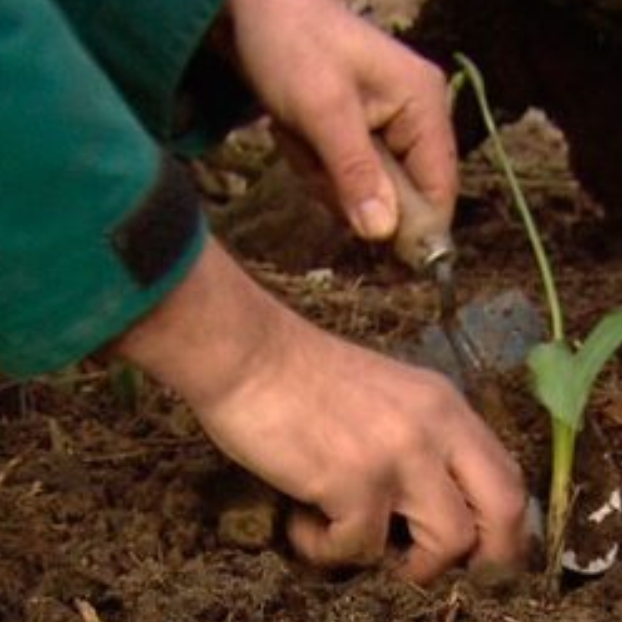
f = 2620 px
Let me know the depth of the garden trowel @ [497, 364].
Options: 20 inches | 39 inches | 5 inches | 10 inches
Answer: 39 inches
